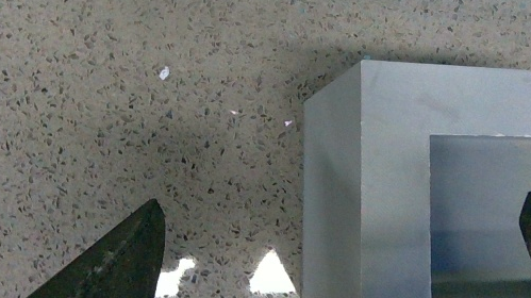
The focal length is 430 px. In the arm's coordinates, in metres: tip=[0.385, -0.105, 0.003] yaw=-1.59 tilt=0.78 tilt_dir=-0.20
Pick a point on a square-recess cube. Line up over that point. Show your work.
Square-recess cube: at (426, 154)
Spot straight below the gripper: (281, 222)
Error right in the image ~ 0.025 m
Error up in the image ~ 0.016 m
Image right, in the arm's axes = (cos(yaw), sin(yaw)) = (cos(-1.59), sin(-1.59)) = (-0.019, -1.000)
Image up, in the arm's axes = (-sin(yaw), cos(yaw)) = (1.000, -0.019)
Move = error right * image right + error up * image up = 0.025 * (-0.019, -1.000) + 0.016 * (1.000, -0.019) = (0.016, -0.025) m
Goal = tip + move = (0.385, -0.105) + (0.016, -0.025) = (0.401, -0.130) m
Length of the move = sqrt(0.016**2 + (-0.025)**2) = 0.030 m
Already lined up (within 0.02 m)? 0.030 >= 0.02, so no
